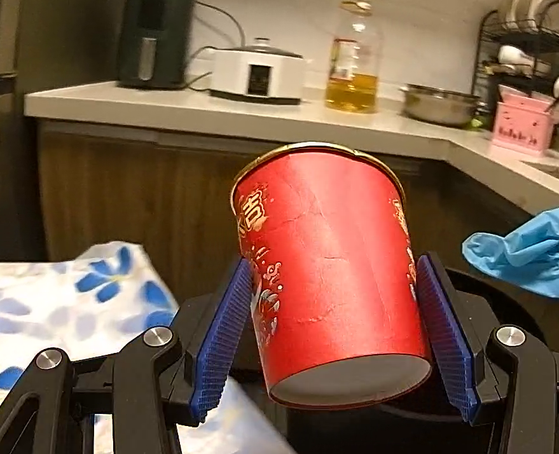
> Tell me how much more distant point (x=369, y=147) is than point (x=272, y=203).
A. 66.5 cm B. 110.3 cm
A
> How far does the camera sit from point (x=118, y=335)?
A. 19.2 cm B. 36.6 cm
B
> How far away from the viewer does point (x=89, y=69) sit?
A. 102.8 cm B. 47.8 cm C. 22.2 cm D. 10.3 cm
A
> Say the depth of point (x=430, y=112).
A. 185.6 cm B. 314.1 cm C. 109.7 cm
C
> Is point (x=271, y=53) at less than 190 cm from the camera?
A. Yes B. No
A
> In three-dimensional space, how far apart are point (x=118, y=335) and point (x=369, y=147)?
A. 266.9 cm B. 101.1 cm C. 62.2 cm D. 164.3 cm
C
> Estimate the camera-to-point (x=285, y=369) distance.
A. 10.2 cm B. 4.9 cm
A
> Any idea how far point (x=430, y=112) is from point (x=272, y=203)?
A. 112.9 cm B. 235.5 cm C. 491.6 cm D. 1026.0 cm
A
